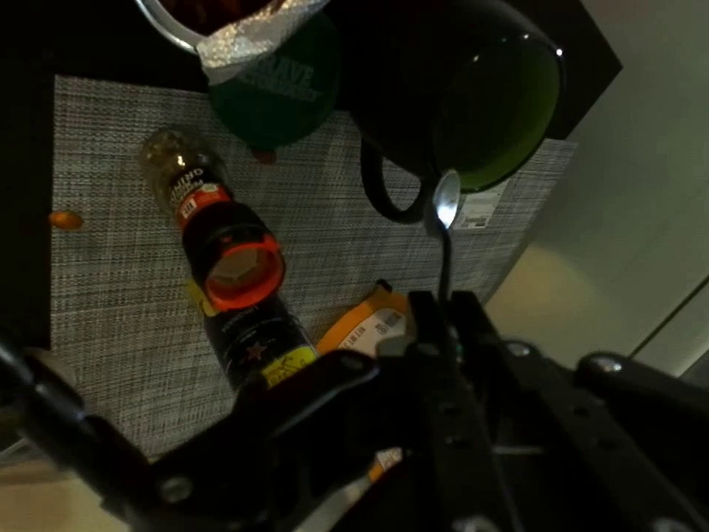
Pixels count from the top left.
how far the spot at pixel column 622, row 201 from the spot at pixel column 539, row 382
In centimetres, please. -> 52.2 cm.
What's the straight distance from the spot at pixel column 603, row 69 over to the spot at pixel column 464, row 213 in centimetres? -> 16.7 cm.
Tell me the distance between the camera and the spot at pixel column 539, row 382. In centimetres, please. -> 11.1 cm.
